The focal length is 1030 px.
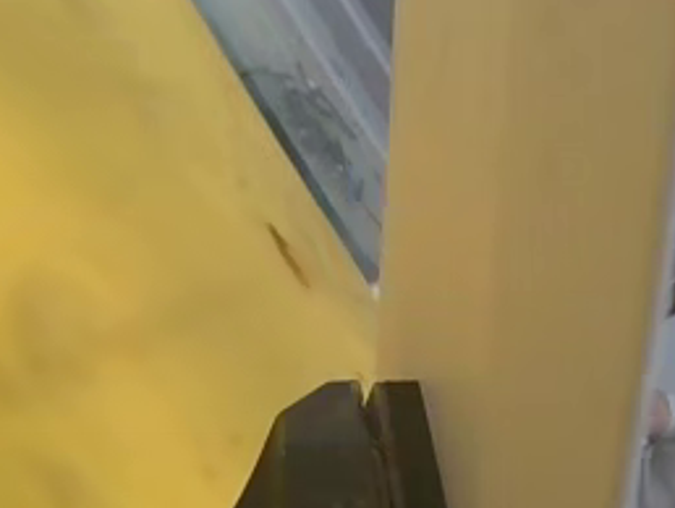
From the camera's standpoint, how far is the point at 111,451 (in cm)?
22.1

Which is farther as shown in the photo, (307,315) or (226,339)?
(307,315)

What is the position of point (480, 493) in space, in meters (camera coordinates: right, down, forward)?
(0.008, 0.014, 0.061)

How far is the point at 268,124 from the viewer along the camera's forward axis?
0.510 metres

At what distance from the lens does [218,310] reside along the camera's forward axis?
0.313m

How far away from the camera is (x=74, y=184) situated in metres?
0.282

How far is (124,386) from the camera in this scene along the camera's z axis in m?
0.241

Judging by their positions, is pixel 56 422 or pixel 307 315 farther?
pixel 307 315

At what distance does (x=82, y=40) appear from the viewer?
0.345 metres

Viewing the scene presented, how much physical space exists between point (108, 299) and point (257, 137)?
206mm

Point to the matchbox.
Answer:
(542, 310)

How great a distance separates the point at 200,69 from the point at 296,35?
7.8 centimetres

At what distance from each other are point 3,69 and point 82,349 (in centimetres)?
9.4

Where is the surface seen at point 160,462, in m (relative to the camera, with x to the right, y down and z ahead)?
(-0.041, 0.048, 0.235)

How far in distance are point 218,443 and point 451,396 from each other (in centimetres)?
20.3

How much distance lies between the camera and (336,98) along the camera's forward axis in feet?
1.639

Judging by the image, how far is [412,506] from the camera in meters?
0.067

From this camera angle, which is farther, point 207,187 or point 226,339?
point 207,187
